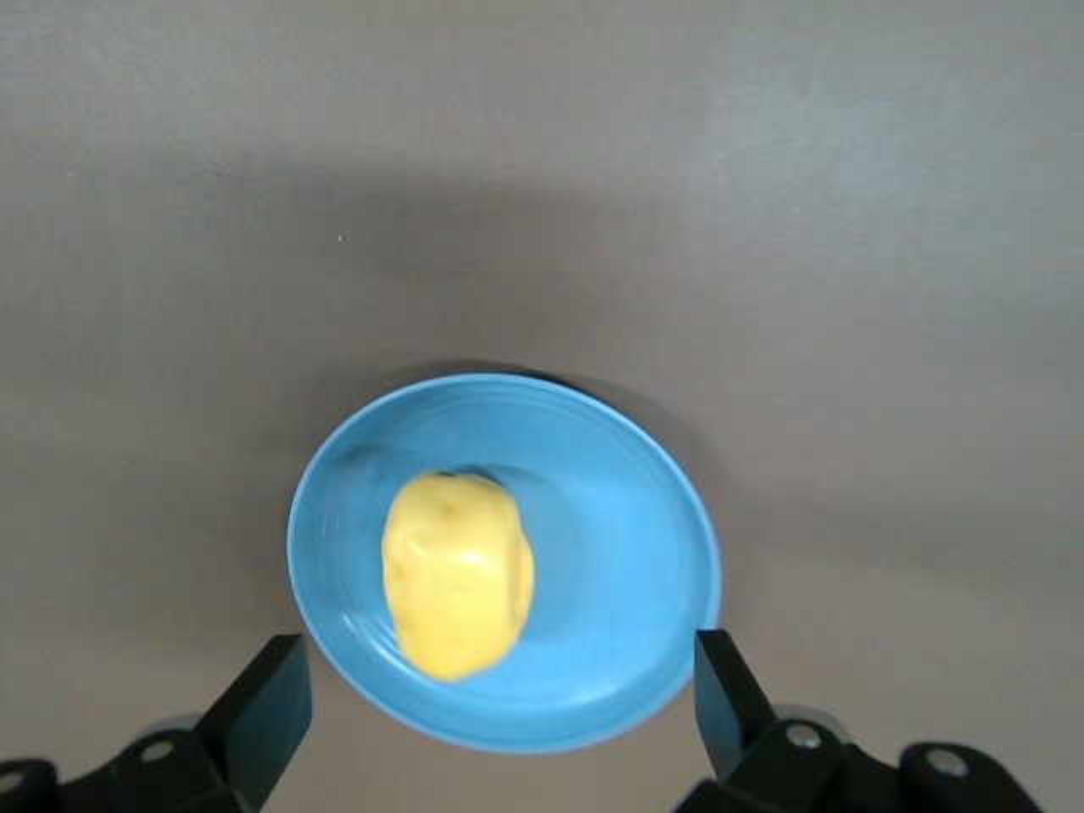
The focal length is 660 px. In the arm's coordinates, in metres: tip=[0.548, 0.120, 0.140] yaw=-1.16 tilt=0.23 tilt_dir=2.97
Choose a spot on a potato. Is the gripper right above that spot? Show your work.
Potato: at (458, 573)
Spot straight below the gripper: (558, 446)
Offset right in the picture: about -0.037 m
Offset up in the picture: about -0.037 m
Picture right, in the arm's axes = (cos(yaw), sin(yaw)) = (cos(-1.16), sin(-1.16)) = (0.399, -0.917)
Picture up, in the arm's axes = (-sin(yaw), cos(yaw)) = (0.917, 0.399)
Move = offset right * picture right + offset up * picture up = -0.037 * (0.399, -0.917) + (-0.037) * (0.917, 0.399) = (-0.049, 0.019) m
Target = tip + move = (0.548, 0.120) + (-0.049, 0.019) = (0.499, 0.139) m
Length of the move = sqrt((-0.049)^2 + 0.019^2) = 0.053 m
Lined up (within 0.02 m)? 0.053 >= 0.02, so no
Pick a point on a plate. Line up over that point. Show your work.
Plate: at (627, 559)
Spot straight below the gripper: (558, 446)
Offset right in the picture: about 0.032 m
Offset up in the picture: about -0.057 m
Picture right, in the arm's axes = (cos(yaw), sin(yaw)) = (cos(-1.16), sin(-1.16)) = (0.399, -0.917)
Picture up, in the arm's axes = (-sin(yaw), cos(yaw)) = (0.917, 0.399)
Move = offset right * picture right + offset up * picture up = 0.032 * (0.399, -0.917) + (-0.057) * (0.917, 0.399) = (-0.040, -0.052) m
Target = tip + move = (0.548, 0.120) + (-0.040, -0.052) = (0.508, 0.068) m
Length of the move = sqrt((-0.040)^2 + (-0.052)^2) = 0.066 m
Lined up already (within 0.02 m)? 0.066 >= 0.02, so no
